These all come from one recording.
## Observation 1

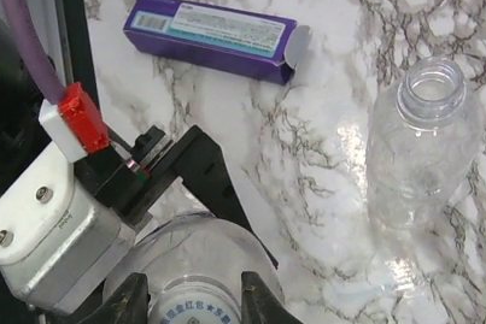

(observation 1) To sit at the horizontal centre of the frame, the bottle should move left.
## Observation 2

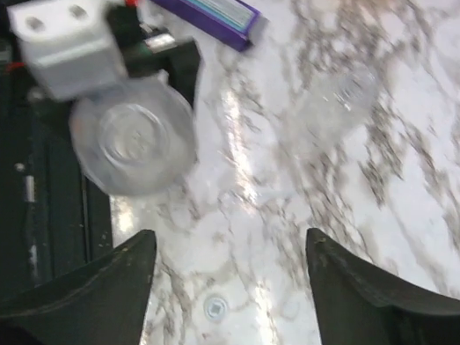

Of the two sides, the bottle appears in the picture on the left.
